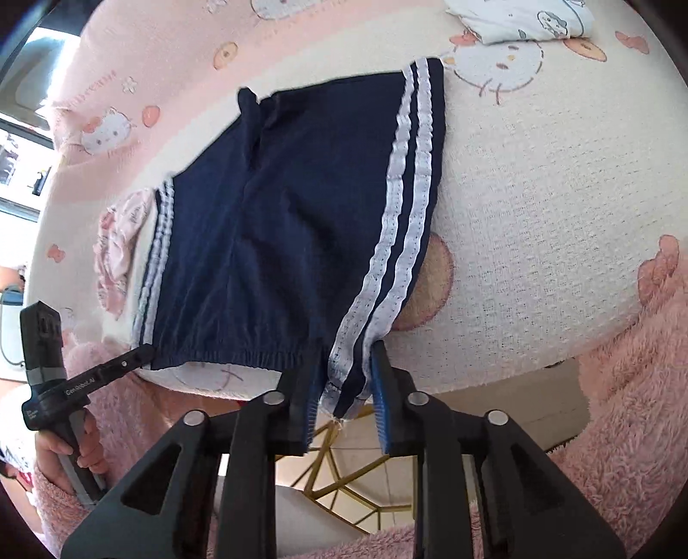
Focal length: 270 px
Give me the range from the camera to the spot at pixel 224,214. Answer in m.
From the lens, the spot at pixel 224,214 is about 0.257 meters away.
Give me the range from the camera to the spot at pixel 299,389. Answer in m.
From the lens, the spot at pixel 299,389 is about 0.088 meters away.
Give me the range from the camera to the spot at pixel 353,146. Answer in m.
From the lens, the spot at pixel 353,146 is about 0.213 meters away.
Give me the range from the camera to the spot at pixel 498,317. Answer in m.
From the lens, the spot at pixel 498,317 is about 0.147 meters away.
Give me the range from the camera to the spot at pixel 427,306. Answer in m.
From the lens, the spot at pixel 427,306 is about 0.168 meters away.
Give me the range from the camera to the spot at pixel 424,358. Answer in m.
From the lens, the spot at pixel 424,358 is about 0.163 meters away.
